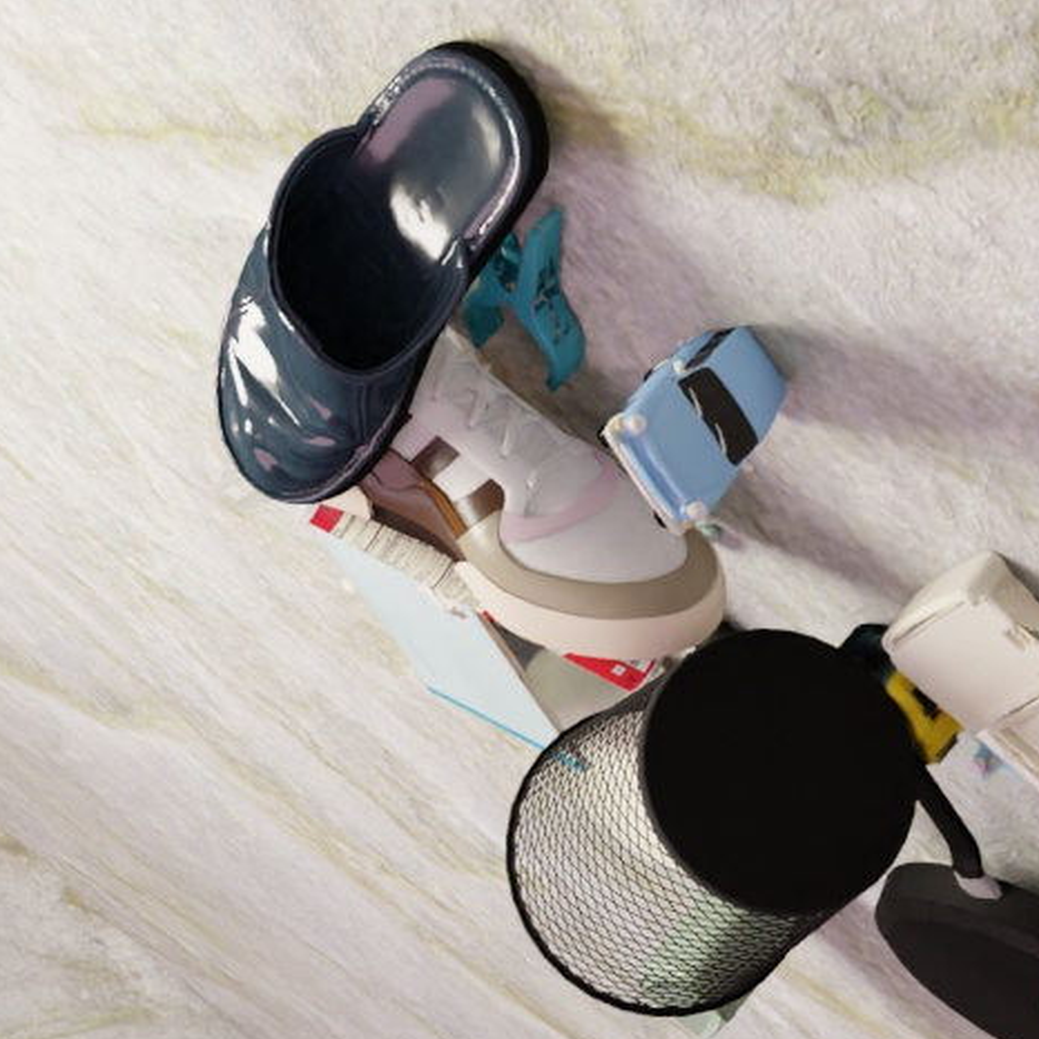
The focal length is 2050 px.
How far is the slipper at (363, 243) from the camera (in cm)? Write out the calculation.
Edges: (491, 48), (241, 474)
Physical size across the line of sight ≈ 23.0 cm
Size in pixels = √((491 - 241)² + (474 - 48)²) = 494 px
Distance = focal length · physical size / size in pixels = 2050 · 23.0 / 494 = 95.4 cm
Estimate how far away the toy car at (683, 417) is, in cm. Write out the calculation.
Edges: (768, 351), (645, 496)
Physical size across the line of sight ≈ 8.5 cm
Size in pixels = √((768 - 645)² + (496 - 351)²) = 190 px
Distance = focal length · physical size / size in pixels = 2050 · 8.5 / 190 = 91.7 cm
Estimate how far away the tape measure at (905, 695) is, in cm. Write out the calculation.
Edges: (855, 627), (951, 751)
Physical size across the line of sight ≈ 8.3 cm
Size in pixels = √((951 - 855)² + (751 - 627)²) = 157 px
Distance = focal length · physical size / size in pixels = 2050 · 8.3 / 157 = 108.4 cm
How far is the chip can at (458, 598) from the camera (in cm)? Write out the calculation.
Edges: (314, 511), (638, 684)
Physical size across the line of sight ≈ 20.7 cm
Size in pixels = √((638 - 314)² + (684 - 511)²) = 367 px
Distance = focal length · physical size / size in pixels = 2050 · 20.7 / 367 = 115.6 cm
